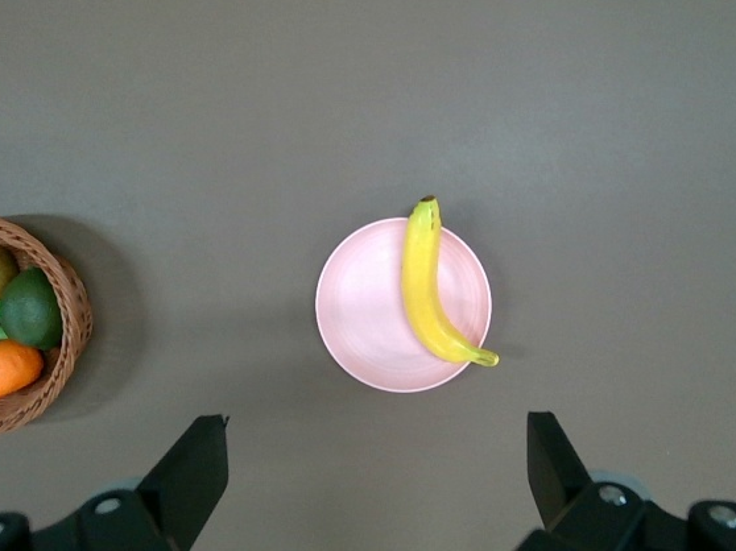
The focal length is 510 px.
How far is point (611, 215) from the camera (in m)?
0.587
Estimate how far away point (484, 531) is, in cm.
60.9
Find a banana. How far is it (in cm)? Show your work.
Pixel: (434, 288)
Edges: (407, 221), (462, 361)
Apparent size = √((462 − 407)² + (361 − 221)²) = 150 px
True size ≈ 16.6 cm
Distance from the camera = focal length × true size / apparent size = 510 × 16.6 / 150 = 56.4 cm
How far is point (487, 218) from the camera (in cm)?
59.3
